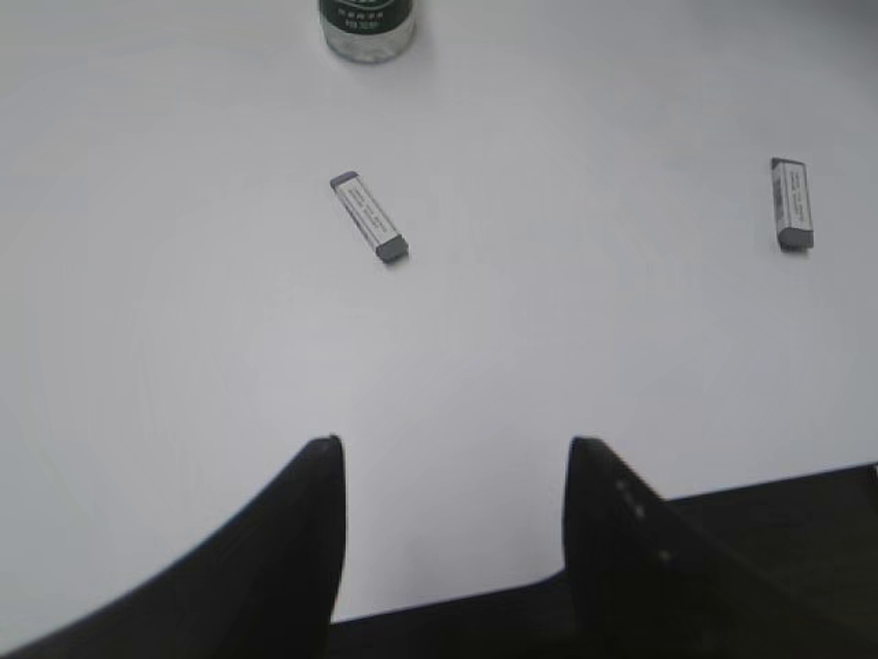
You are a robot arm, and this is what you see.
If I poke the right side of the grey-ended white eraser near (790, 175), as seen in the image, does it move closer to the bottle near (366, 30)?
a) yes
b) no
a
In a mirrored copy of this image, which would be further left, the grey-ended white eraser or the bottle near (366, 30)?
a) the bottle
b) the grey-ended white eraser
b
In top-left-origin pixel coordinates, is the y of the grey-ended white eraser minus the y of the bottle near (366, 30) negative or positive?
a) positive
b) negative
a
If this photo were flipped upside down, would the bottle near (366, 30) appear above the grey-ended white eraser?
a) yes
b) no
b
